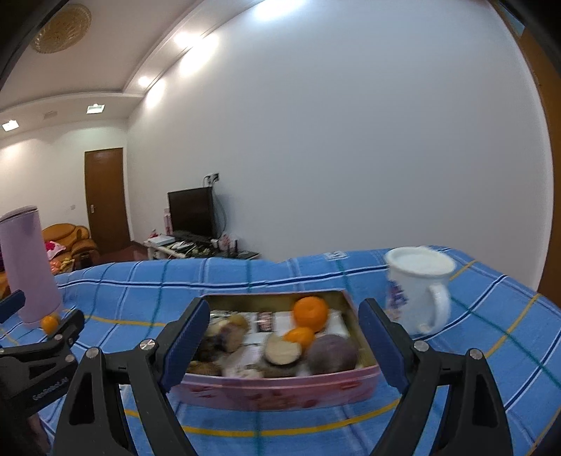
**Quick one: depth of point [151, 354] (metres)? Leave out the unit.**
0.063

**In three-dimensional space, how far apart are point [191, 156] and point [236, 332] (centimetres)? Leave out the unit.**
214.0

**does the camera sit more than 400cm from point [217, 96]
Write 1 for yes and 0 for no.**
0

